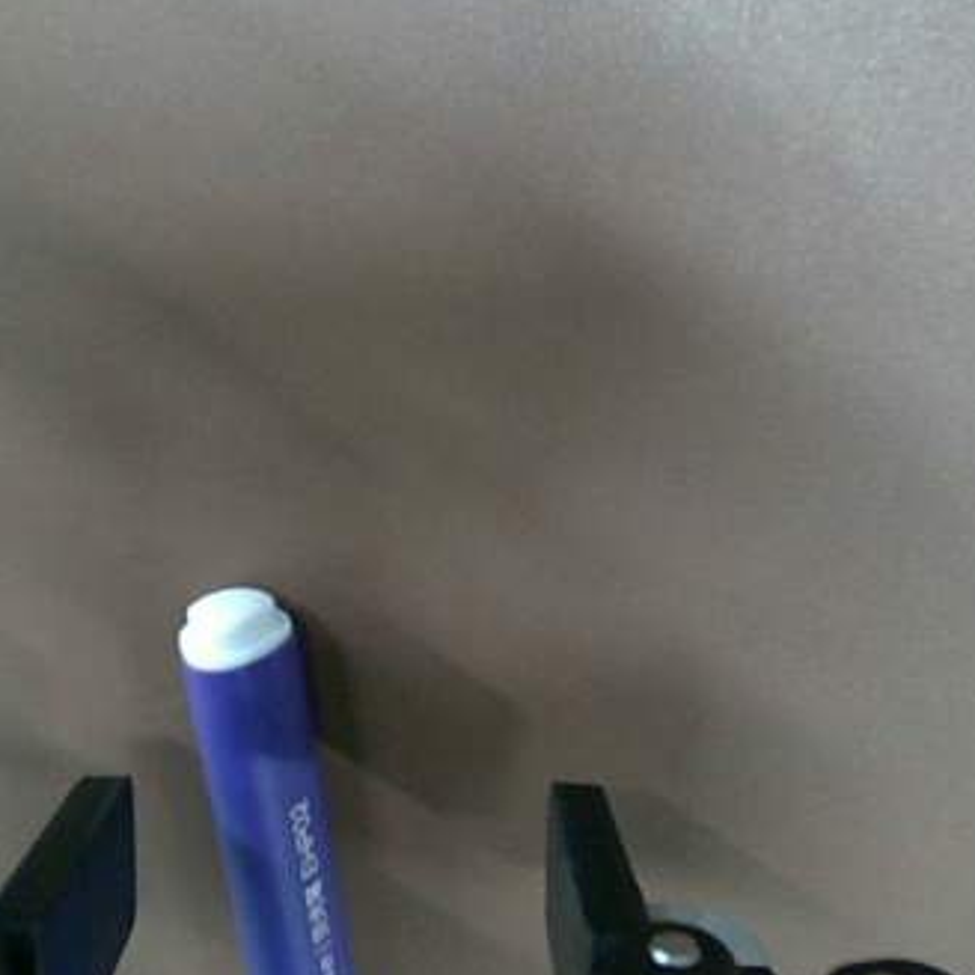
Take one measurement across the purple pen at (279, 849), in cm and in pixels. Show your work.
True size ≈ 1.5 cm
Endpoints: (224, 860), (332, 840)
Size in the image = sqrt((332 - 224)^2 + (860 - 840)^2) = 110 px
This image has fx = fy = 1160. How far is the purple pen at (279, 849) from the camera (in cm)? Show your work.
Distance from the camera = focal length * true size / size in the image = 1160 * 1.5 / 110 = 15.8 cm
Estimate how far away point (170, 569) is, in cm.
15.8
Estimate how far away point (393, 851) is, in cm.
16.8
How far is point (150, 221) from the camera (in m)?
0.144
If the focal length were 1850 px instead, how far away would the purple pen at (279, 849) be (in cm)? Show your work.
Distance from the camera = focal length * true size / size in the image = 1850 * 1.5 / 110 = 25.2 cm
